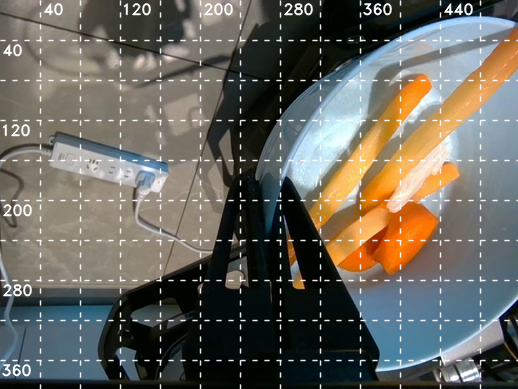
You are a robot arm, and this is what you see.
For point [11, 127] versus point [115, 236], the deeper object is point [115, 236].
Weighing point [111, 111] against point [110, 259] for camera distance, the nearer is point [111, 111].
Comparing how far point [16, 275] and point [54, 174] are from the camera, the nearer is point [54, 174].
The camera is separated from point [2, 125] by 21.7 in.
